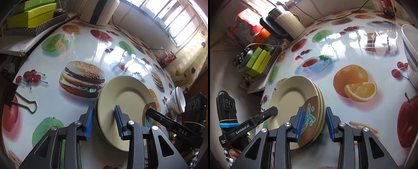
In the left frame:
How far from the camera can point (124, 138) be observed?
0.065m

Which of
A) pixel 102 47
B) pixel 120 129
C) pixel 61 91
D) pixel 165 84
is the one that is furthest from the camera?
pixel 165 84

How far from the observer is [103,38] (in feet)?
0.859

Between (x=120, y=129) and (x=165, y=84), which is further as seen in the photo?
(x=165, y=84)

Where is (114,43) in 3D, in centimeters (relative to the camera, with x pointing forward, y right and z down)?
(27.2, 4.1, -16.7)

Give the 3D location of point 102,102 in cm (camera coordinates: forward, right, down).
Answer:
(11.7, -0.2, 2.3)

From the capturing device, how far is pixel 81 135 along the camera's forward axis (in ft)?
0.211

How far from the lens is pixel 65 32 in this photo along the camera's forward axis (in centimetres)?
20.2

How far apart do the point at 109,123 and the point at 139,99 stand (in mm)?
93

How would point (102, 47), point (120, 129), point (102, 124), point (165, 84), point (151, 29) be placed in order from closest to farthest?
1. point (120, 129)
2. point (102, 124)
3. point (102, 47)
4. point (165, 84)
5. point (151, 29)

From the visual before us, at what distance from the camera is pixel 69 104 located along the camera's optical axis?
0.414 feet

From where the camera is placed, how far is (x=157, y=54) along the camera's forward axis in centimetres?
48.3

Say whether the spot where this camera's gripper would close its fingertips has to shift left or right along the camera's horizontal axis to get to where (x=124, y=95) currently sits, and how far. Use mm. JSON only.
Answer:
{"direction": "right", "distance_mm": 41}

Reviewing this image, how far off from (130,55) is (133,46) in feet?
0.364

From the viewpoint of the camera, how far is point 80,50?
18.8 cm

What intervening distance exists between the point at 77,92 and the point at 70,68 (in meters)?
0.055

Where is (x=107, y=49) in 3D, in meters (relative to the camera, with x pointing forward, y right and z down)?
(0.234, 0.012, -0.121)

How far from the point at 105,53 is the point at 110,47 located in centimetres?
5.0

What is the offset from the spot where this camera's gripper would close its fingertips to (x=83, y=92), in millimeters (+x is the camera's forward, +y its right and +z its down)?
(15, -37, -25)

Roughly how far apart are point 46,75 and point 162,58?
662mm

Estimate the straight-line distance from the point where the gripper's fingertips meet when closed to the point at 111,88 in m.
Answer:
0.036

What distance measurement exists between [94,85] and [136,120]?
11.1 centimetres

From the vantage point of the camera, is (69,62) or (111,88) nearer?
(111,88)

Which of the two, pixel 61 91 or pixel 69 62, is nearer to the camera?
pixel 61 91

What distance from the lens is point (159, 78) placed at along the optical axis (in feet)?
1.032

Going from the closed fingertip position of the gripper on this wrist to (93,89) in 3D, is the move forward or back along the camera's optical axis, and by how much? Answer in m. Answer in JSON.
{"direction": "forward", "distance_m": 0.026}

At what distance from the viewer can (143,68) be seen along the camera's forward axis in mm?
277
